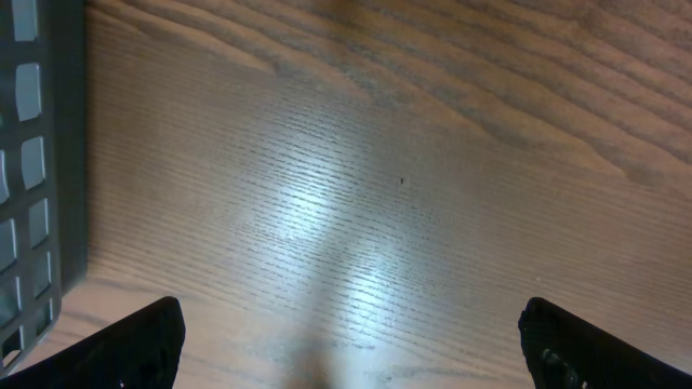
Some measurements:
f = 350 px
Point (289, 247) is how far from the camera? 24.8 cm.
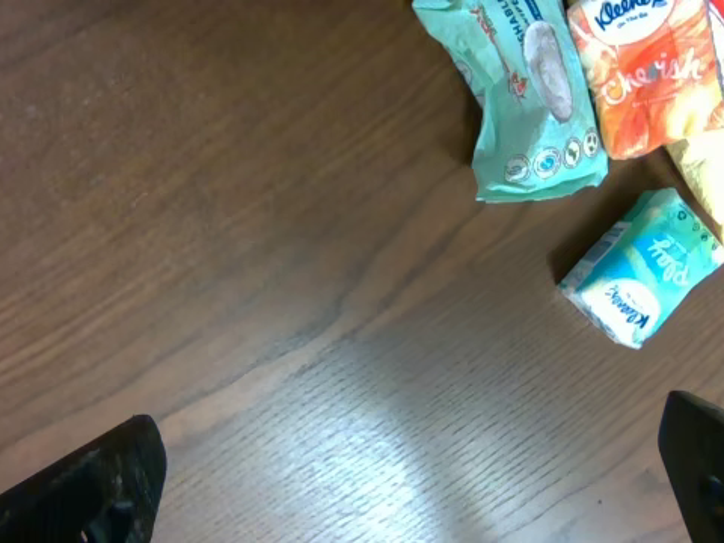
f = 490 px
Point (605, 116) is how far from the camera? 22.2 cm.
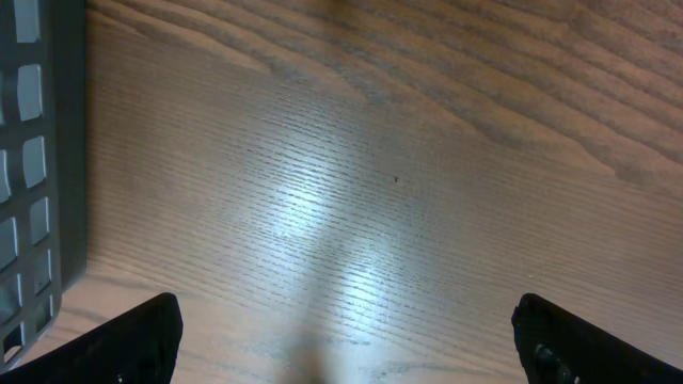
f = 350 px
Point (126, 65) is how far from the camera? 20.8 cm.
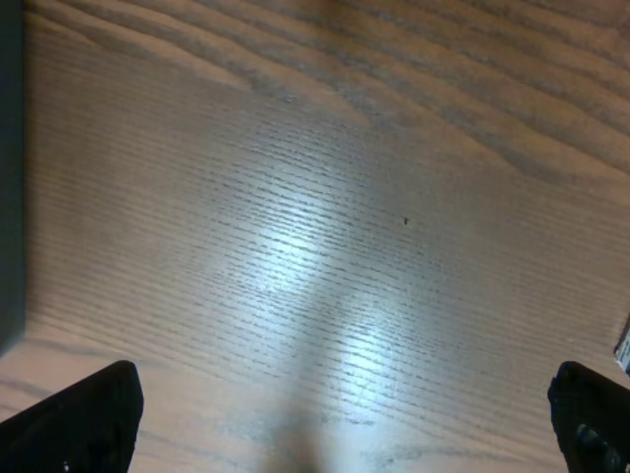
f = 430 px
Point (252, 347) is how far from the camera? 26.6 cm.
